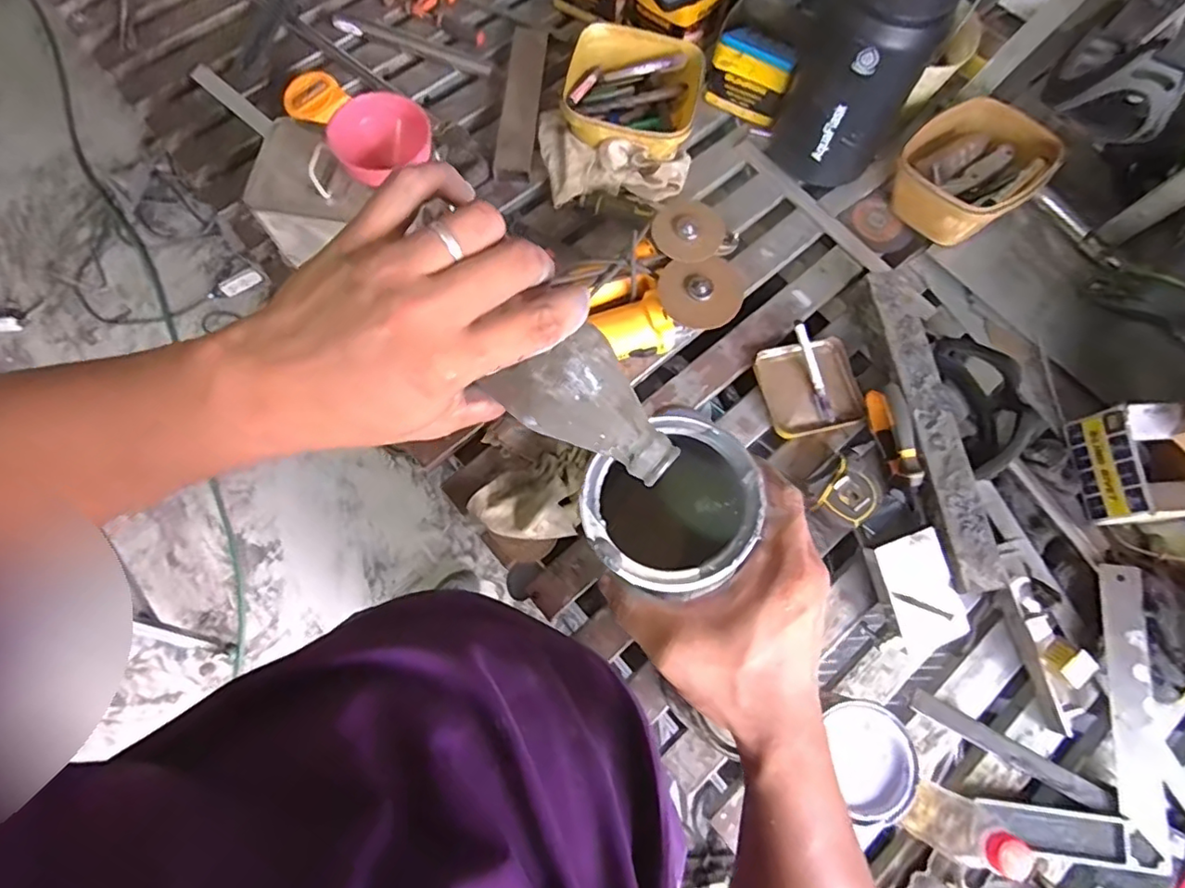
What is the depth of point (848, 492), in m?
0.666
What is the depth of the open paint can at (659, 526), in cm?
36.9
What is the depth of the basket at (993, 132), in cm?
80.0
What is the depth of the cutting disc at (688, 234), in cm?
70.5
